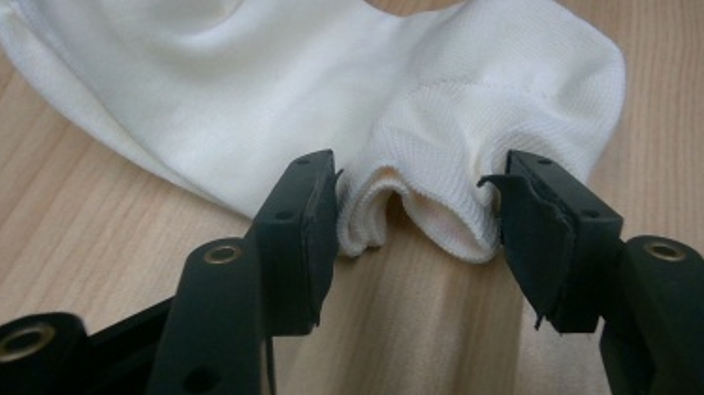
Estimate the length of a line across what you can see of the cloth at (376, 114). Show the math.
Actual size: about 13.4 cm
Opposite edges: (44, 94), (612, 129)
Size in pixels = sqrt((612 - 44)^2 + (129 - 94)^2) = 569 px
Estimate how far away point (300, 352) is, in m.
0.099
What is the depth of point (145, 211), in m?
0.116
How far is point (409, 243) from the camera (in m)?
0.111
